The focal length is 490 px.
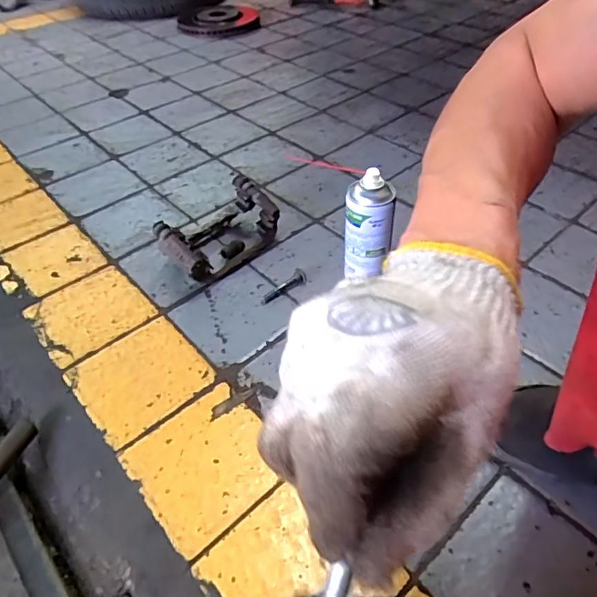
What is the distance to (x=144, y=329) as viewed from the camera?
0.70 m

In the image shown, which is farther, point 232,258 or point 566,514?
point 232,258

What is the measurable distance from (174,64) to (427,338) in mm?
1483

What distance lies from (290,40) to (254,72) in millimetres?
264

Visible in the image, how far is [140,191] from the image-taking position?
0.94 metres

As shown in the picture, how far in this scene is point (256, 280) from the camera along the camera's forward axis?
0.75 meters

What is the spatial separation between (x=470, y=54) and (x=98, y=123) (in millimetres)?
1006

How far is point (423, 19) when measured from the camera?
160.9 centimetres

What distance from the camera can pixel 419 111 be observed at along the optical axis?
1098 mm

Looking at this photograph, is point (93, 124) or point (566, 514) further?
point (93, 124)

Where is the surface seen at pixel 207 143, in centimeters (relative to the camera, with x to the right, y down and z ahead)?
(-20.0, -34.4, 106.8)

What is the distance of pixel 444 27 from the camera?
1494 millimetres

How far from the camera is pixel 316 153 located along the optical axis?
102.8cm

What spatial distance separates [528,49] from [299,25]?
1468 millimetres

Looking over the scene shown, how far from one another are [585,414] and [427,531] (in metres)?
0.31

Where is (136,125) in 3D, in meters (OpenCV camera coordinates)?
(-0.383, -0.411, 1.145)

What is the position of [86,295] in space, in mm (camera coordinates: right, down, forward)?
(-322, -6, 748)

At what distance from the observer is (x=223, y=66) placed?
137.9cm

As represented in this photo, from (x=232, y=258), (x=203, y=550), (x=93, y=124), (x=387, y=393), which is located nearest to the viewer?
(x=387, y=393)

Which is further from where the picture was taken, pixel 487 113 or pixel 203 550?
pixel 203 550

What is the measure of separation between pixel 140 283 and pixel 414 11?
1.48 m

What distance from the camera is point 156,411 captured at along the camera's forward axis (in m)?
0.60

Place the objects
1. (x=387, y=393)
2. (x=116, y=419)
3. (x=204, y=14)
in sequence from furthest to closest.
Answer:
(x=204, y=14) > (x=116, y=419) > (x=387, y=393)
